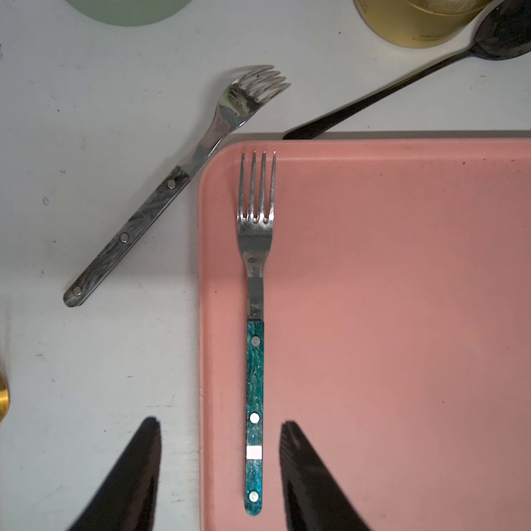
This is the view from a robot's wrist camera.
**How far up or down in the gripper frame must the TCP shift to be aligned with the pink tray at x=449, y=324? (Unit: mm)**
down 42 millimeters

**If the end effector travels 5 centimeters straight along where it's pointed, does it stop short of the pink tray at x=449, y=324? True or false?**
true

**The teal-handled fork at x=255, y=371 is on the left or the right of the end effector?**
right

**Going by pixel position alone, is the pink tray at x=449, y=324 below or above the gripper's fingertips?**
above

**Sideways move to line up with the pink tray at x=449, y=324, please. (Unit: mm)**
right 157 millimeters

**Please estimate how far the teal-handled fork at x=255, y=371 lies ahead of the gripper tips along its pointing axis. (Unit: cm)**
8.2 centimeters

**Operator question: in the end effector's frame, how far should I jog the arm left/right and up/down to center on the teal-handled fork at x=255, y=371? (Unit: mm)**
right 22 millimeters / down 61 millimeters

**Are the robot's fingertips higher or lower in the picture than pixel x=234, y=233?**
lower

